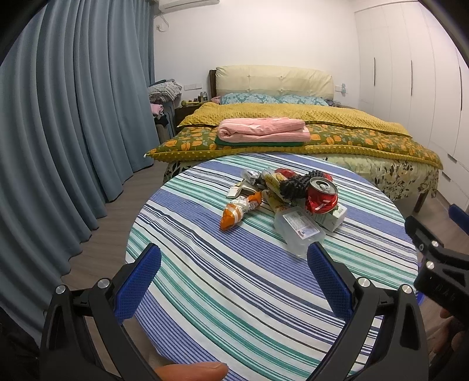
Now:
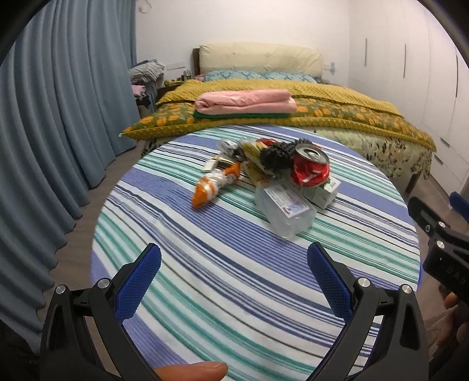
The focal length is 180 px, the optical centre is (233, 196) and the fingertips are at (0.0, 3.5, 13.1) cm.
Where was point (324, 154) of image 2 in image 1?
[333, 185]
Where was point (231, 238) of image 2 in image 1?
[254, 255]
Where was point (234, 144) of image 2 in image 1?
[256, 174]
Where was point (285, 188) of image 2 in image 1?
[300, 214]
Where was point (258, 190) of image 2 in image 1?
[276, 216]
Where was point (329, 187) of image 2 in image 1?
[336, 213]
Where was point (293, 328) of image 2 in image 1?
[305, 328]
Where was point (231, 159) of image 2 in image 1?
[253, 188]
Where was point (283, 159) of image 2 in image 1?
[299, 191]
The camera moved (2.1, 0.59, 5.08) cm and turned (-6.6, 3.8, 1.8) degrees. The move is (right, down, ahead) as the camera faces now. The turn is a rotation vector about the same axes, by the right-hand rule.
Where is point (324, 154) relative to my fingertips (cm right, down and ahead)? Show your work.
In image 1: (333, 185)
Lens distortion: too large to triangulate
Depth ≈ 25.1 cm
Right of the camera ≈ 14.2 cm
Down from the camera ≈ -6.5 cm
Offset = (right, down, depth) − fingertips = (14.2, -6.5, 25.1) − (0.0, 3.5, 13.1) = (14.2, -10.0, 12.0) cm
Would closing now pinch that exact spot? no
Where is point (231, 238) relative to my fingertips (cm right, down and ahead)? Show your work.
In image 1: (254, 255)
Lens distortion: too large to triangulate
Depth ≈ 24.6 cm
Right of the camera ≈ -0.4 cm
Down from the camera ≈ 5.9 cm
Offset = (right, down, depth) − fingertips = (-0.4, 5.9, 24.6) − (0.0, 3.5, 13.1) = (-0.4, 2.4, 11.5) cm
Would closing now pinch that exact spot? no
